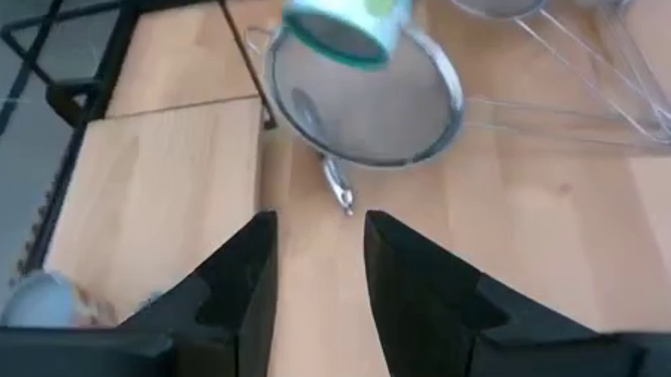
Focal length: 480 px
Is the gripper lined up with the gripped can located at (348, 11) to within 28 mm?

No

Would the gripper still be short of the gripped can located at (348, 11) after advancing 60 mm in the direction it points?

Yes

